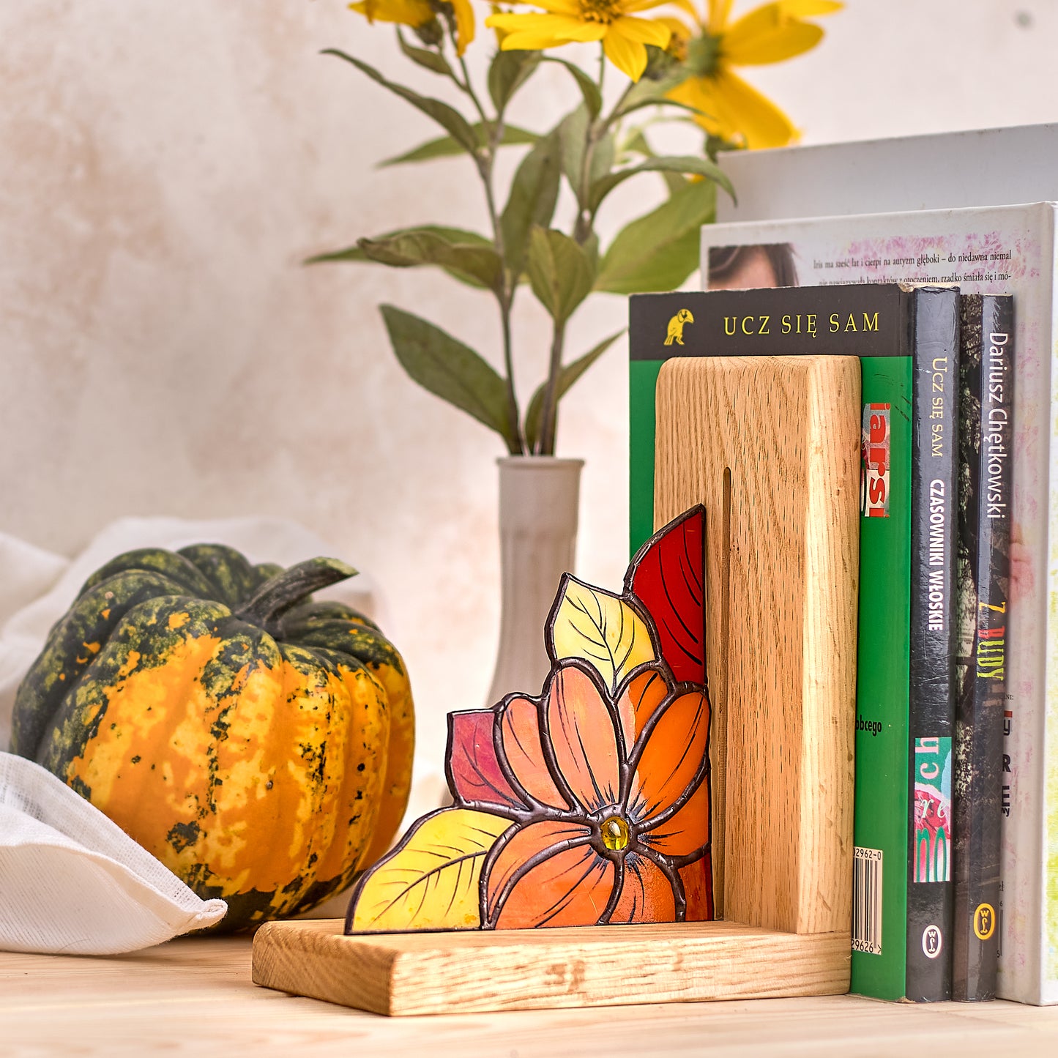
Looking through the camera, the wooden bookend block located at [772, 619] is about 23.1 inches away.
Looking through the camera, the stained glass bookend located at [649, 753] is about 23.2 inches away.
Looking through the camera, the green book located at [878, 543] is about 22.9 inches away.
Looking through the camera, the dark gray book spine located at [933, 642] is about 22.7 inches away.
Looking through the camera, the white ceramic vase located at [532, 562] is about 29.9 inches away.
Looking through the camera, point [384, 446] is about 34.0 inches away.
